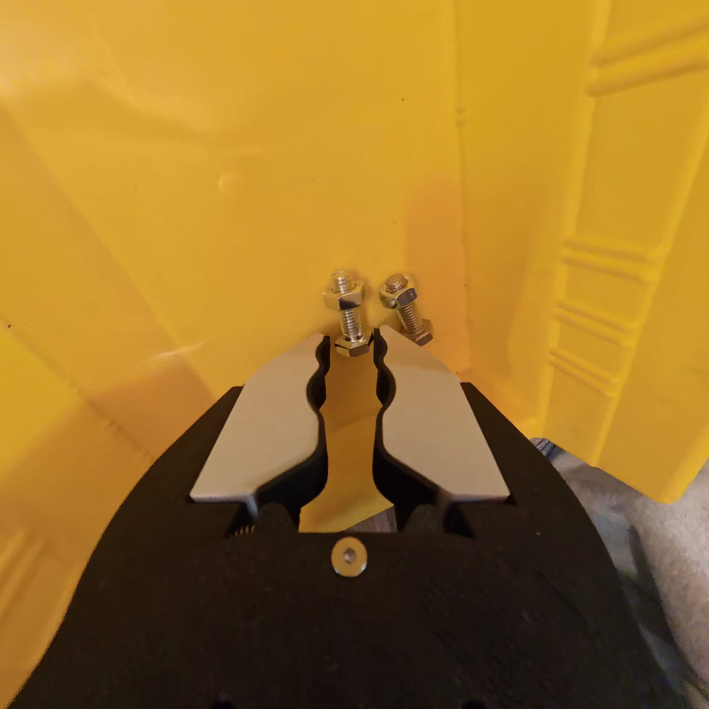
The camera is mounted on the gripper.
Query: Find the depth of the surface at column 220, row 400. I need it in centimeters. Reply in plain English.
Result: I'd say 8.8 cm.
Query: Compute the depth of the yellow bin located at column 192, row 173 in camera coordinates. I need it in centimeters. Reply in plain English.
Result: It's 10.0 cm away.
Query: How far off is the surface at column 273, row 569 from whoever took this picture (centimeters)? Reply in plain English.
Result: 4.9 cm.
Query: Please tell me the depth of the surface at column 78, row 530 as seen from the camera. I need it in centimeters. Reply in plain English.
Result: 10.5 cm.
Query: So how far away from us is the surface at column 286, row 468 in this picture (centimeters)? Reply in plain English.
Result: Its depth is about 6.9 cm.
Query: Depth reading at the surface at column 589, row 245 (centimeters)? Reply in plain English.
Result: 9.5 cm.
Query: What's the depth to the surface at column 354, row 346 (centimeters)? Reply in plain English.
Result: Roughly 13.8 cm.
Query: Let me know the depth of the surface at column 322, row 158. I need it in centimeters. Reply in plain English.
Result: 11.2 cm.
